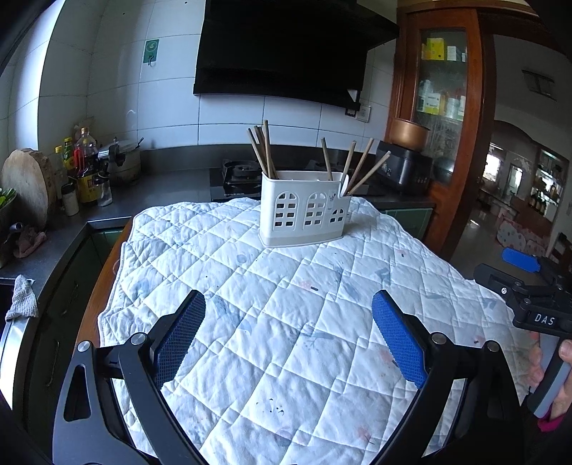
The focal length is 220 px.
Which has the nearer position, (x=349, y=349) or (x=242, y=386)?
(x=242, y=386)

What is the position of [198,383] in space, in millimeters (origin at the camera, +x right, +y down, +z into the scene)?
(-101, 171, 190)

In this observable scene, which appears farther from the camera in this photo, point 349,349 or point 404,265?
point 404,265

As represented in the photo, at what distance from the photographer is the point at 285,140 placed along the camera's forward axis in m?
1.139

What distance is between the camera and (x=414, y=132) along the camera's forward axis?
0.894 m

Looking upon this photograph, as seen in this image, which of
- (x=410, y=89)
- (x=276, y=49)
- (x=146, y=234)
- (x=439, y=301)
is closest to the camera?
(x=439, y=301)

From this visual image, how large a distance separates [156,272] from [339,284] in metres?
0.327

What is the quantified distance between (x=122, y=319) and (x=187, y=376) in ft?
0.431

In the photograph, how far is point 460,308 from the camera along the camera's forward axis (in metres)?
0.316

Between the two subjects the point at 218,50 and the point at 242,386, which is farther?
the point at 218,50

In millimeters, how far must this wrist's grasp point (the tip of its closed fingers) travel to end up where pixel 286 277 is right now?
250

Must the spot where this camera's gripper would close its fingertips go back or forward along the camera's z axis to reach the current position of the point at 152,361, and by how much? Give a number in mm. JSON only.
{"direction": "back", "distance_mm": 72}

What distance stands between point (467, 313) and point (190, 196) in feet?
2.761

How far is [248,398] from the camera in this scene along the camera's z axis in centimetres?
18.6

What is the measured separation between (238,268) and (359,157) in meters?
1.202

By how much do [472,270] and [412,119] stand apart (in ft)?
6.307

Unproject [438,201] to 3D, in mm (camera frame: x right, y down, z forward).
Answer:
(843, -168, 1020)

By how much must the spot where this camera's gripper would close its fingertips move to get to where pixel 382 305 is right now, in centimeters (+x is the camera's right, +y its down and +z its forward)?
(4.7, 0.2, -3.2)

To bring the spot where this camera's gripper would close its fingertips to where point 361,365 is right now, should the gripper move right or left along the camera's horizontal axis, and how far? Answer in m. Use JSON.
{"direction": "right", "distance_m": 0.094}

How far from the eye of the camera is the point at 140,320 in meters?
0.245

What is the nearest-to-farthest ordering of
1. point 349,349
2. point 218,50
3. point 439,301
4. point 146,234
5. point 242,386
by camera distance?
point 242,386, point 349,349, point 439,301, point 146,234, point 218,50

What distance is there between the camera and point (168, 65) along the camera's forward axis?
0.715 metres

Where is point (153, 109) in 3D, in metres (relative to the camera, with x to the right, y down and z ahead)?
(-0.657, -0.596, 0.805)

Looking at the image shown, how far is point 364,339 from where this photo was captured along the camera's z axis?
0.271 metres

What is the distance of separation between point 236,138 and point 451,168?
3.948 feet

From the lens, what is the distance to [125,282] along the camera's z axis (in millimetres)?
301

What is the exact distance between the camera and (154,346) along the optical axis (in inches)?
2.48
